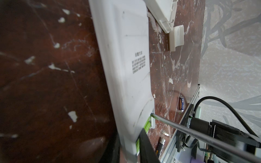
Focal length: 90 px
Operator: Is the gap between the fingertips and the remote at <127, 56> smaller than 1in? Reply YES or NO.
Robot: NO
